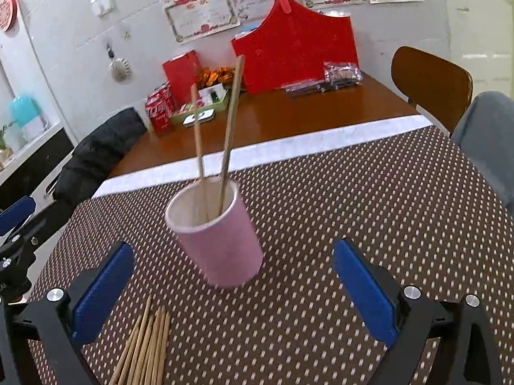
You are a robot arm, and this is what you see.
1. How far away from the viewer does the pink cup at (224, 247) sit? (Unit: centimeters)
Close to 24.3 cm.
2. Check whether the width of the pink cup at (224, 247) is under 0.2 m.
yes
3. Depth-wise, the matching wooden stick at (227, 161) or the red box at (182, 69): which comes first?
The matching wooden stick, I think.
